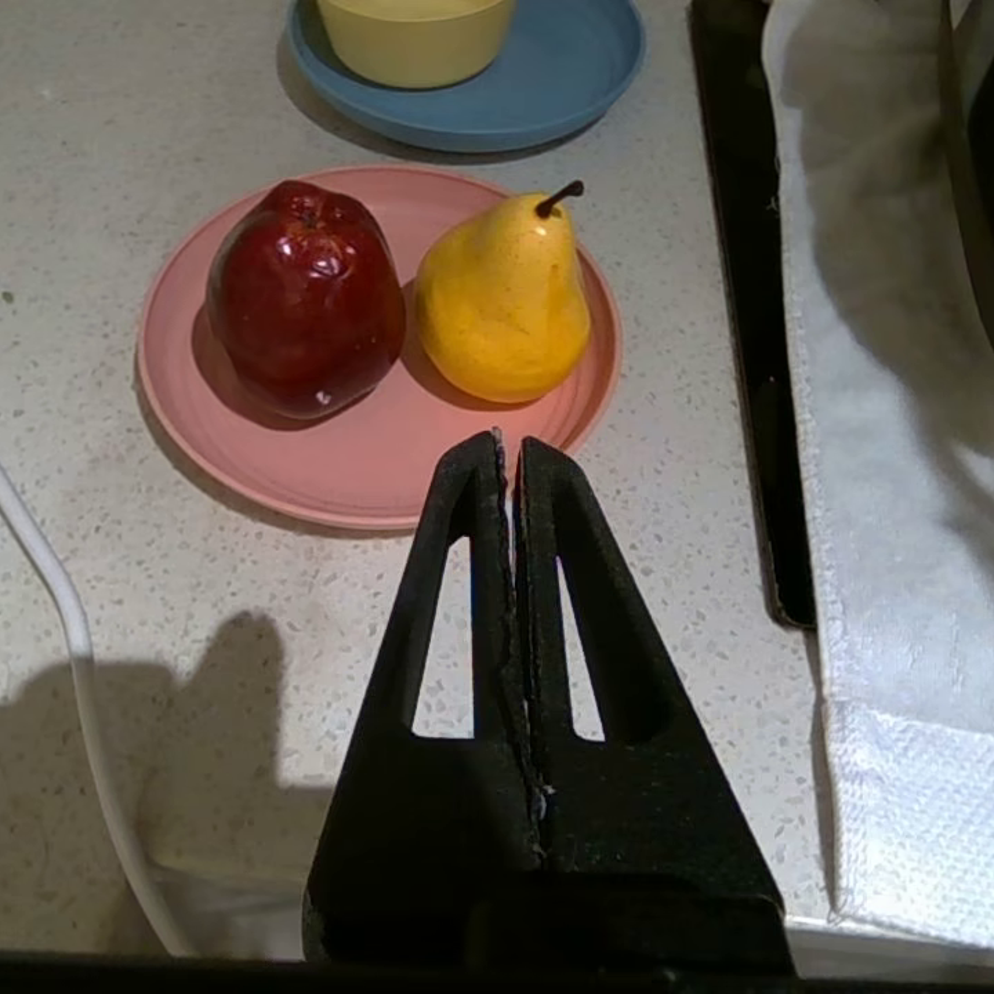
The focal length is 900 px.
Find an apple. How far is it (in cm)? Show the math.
Position in the image: (307, 315)
Opposite edges: (253, 209), (364, 393)
Apparent size = sqrt((364 - 253)**2 + (393 - 209)**2) = 215 px
Actual size ~ 7.6 cm
Distance from the camera = focal length * actual size / apparent size = 900 * 7.6 / 215 = 31.8 cm
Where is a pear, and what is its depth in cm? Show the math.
Position in the image: (503, 315)
Opposite edges: (496, 205), (507, 402)
Apparent size = sqrt((507 - 496)**2 + (402 - 205)**2) = 197 px
Actual size ~ 7.4 cm
Distance from the camera = focal length * actual size / apparent size = 900 * 7.4 / 197 = 33.8 cm
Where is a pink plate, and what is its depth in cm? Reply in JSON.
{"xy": [337, 471], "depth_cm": 34.0}
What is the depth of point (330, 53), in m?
0.462
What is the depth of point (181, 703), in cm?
29.4
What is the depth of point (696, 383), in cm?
37.4
